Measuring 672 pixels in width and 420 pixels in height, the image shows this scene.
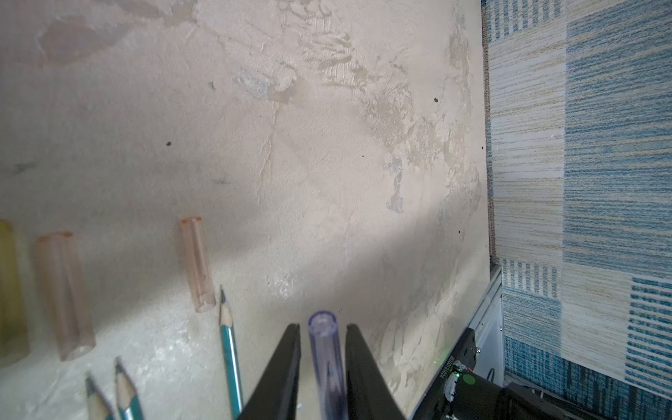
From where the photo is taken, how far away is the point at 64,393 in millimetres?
96

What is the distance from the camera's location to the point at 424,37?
28.4 cm

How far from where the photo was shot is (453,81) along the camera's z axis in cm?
33.9

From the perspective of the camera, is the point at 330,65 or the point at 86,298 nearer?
the point at 86,298

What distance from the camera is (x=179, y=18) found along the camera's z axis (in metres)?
0.119

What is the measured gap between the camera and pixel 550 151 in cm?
42.5

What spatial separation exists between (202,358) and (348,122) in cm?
18.4

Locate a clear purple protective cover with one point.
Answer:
[324, 349]

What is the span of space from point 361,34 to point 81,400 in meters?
0.282

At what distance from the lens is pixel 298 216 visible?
16.9 centimetres

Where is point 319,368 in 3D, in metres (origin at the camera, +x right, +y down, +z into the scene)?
(-0.002, 0.058, 0.088)

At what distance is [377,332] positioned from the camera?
235 mm

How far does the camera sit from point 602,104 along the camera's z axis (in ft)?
1.212

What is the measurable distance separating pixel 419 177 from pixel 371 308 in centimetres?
15.3

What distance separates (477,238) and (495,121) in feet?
0.765

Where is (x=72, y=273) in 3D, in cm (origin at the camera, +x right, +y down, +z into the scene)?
(-10.4, 2.7, 9.6)

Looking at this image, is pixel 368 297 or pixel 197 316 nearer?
pixel 197 316

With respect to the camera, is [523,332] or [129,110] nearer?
[129,110]
